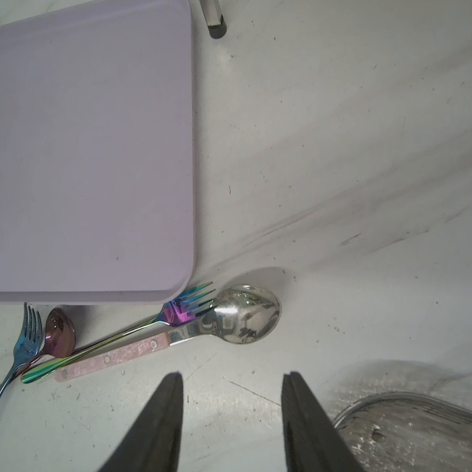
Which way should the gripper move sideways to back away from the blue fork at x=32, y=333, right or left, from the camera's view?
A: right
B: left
A: right
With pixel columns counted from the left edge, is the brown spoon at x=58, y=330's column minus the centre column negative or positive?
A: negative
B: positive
A: negative
